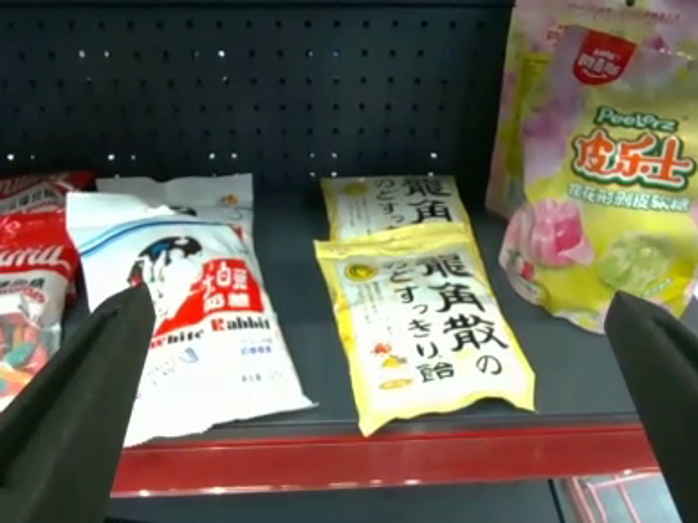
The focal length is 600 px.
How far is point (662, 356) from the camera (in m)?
0.117
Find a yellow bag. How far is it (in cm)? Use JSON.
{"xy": [435, 354], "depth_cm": 38.5}
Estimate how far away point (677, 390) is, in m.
0.111
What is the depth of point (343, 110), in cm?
50.0
